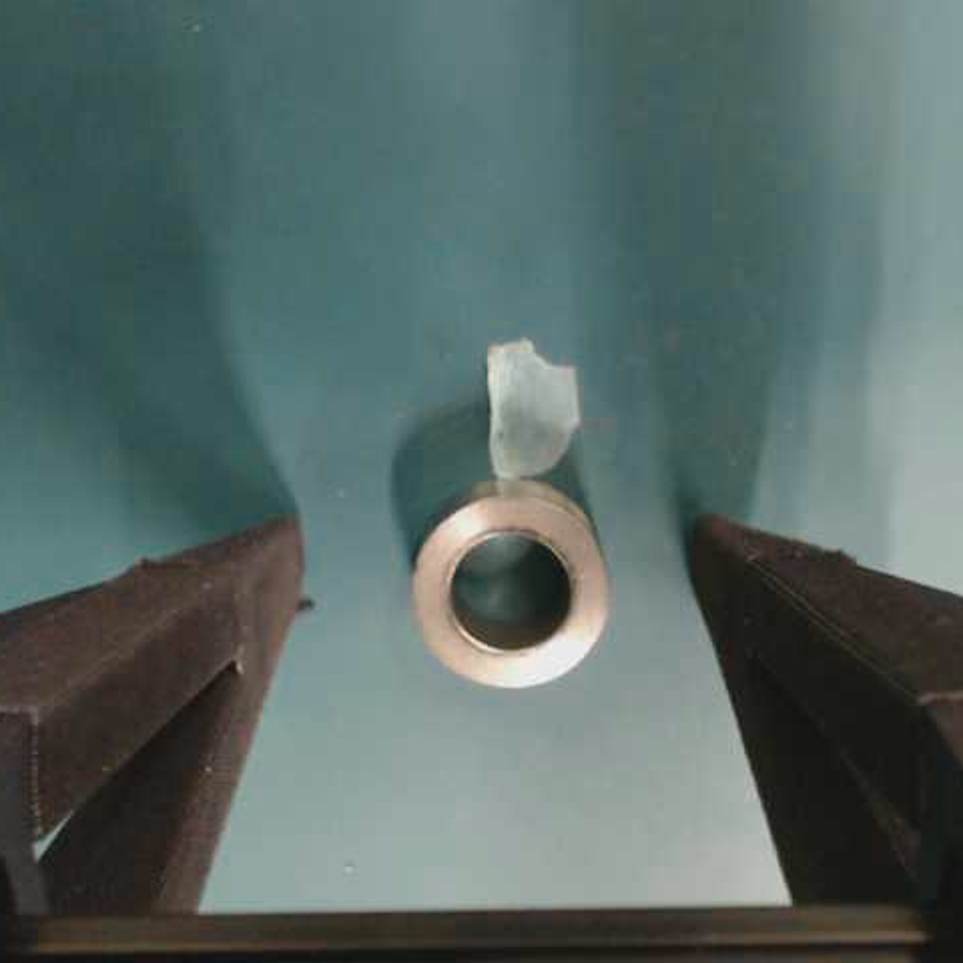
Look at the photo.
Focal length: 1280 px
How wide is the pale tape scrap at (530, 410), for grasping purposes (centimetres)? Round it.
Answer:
1 centimetre
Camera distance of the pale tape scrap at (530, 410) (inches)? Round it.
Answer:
6 inches
